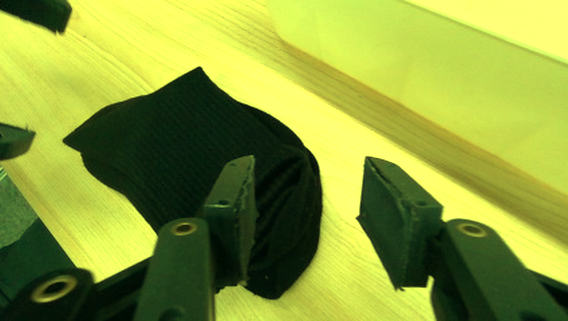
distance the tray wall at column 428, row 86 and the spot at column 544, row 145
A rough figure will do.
52 millimetres
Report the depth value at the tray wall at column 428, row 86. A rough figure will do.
139 millimetres
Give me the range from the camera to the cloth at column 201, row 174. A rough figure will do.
158 millimetres
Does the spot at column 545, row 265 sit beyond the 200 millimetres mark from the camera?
no
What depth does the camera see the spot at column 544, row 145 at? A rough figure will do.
119 millimetres
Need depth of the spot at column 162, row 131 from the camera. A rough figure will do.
169 millimetres
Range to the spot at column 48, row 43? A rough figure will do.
262 millimetres
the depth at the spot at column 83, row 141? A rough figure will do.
172 millimetres
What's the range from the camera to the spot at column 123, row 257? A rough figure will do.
173 millimetres
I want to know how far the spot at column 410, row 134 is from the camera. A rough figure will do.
167 millimetres
